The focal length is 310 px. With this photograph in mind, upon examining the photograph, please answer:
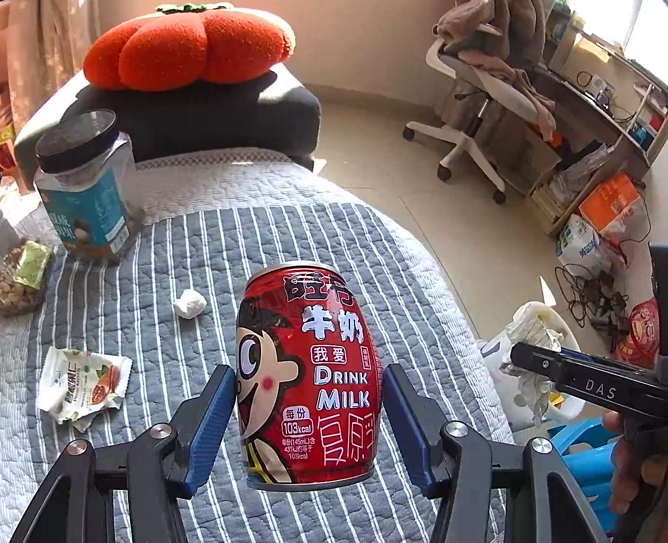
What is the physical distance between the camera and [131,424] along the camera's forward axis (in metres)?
0.197

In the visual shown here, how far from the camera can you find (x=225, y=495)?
0.188m

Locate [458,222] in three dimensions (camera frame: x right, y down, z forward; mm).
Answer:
(447, -179, 1016)

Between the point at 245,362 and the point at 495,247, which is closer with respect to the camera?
the point at 245,362

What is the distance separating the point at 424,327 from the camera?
348 millimetres

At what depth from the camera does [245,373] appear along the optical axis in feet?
0.317

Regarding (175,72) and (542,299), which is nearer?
(175,72)

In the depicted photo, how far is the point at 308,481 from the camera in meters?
0.075

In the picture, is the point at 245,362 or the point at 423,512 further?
the point at 423,512

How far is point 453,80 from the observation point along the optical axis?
1436 millimetres

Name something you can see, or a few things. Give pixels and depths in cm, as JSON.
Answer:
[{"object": "red milk can", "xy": [308, 375], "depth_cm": 8.9}, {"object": "small white paper ball", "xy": [190, 303], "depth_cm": 26.6}, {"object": "striped quilt", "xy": [271, 236], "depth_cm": 36.1}, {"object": "snack wrapper", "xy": [82, 387], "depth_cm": 19.5}]

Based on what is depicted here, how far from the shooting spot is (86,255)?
264mm

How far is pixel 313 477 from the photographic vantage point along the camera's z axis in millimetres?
76

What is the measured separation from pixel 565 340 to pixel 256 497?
49.6cm

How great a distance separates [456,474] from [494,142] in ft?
6.190

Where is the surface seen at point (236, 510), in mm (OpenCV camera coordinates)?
(-76, 194, 182)

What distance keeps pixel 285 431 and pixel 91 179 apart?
0.267m

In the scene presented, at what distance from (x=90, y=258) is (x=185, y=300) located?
0.471 feet
